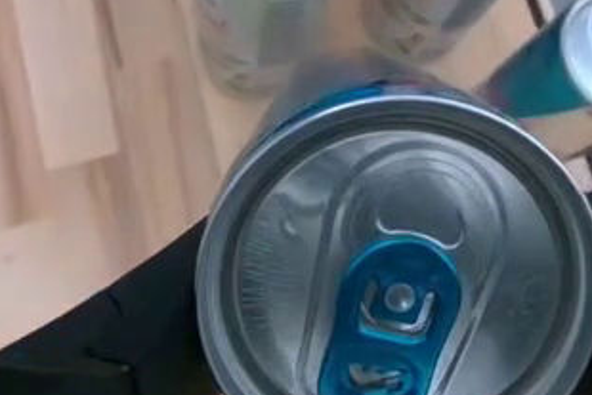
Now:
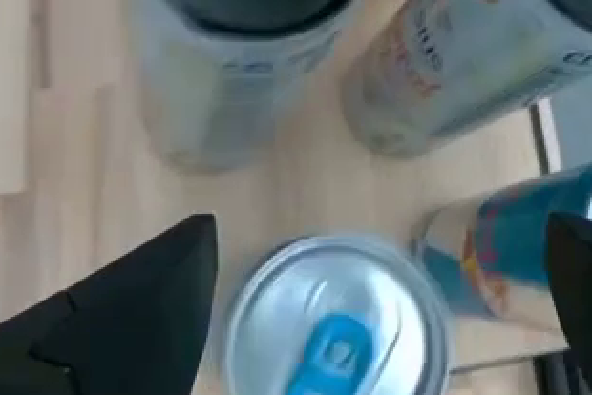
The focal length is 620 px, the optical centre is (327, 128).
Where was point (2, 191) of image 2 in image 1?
[102, 154]
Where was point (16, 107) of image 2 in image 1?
[98, 86]
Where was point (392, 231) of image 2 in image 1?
hidden
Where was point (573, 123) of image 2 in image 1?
out of view
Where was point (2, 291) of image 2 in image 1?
[117, 234]
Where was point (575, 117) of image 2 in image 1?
out of view
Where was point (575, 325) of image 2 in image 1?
on the gripper
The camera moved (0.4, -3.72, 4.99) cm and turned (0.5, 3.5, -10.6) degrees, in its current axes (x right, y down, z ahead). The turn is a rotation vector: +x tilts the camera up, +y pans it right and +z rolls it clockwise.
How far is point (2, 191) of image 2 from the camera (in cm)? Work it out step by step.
In image 1: (102, 154)
Lens distortion: small
With the camera's turn undone = (102, 154) rotated by (-0.5, -3.5, 10.6) degrees = (57, 114)
Parallax in y = 114 - 191 = -77 px
Pixels from centre = 114 - 128 = -14 px
Depth = (focal length * move down - pixels from centre * move ahead) / parallax = (620 * (-3.72) - (-14) * 4.99) / (-77) = (-2306.4 - (-69.86)) / (-77) = -2236.54 / (-77) = 29.0 cm
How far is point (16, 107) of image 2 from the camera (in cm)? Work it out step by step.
In image 1: (98, 86)
Lens distortion: small
With the camera's turn undone = (98, 86) rotated by (-0.5, -3.5, 10.6) degrees = (66, 45)
Parallax in y = 45 - 107 = -62 px
Pixels from centre = 45 - 128 = -83 px
Depth = (focal length * move down - pixels from centre * move ahead) / parallax = (620 * (-3.72) - (-83) * 4.99) / (-62) = (-2306.4 - (-414.17)) / (-62) = -1892.23 / (-62) = 30.5 cm
